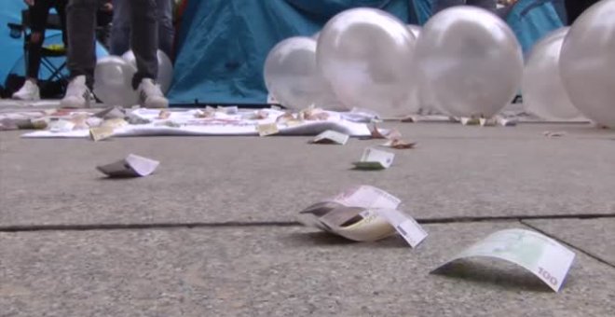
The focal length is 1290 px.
- the scattered banknote @ column 524, row 254 distance to camera: 4.2 feet.
